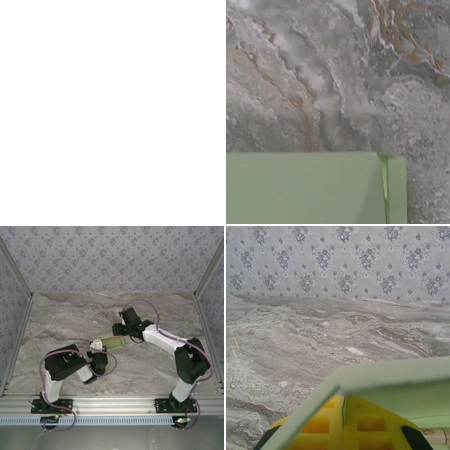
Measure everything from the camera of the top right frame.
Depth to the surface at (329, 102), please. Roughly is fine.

Around 9 inches.

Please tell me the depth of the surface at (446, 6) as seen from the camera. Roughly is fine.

Around 9 inches.

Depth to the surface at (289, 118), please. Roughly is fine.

Around 9 inches.

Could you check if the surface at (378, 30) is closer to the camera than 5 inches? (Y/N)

N.

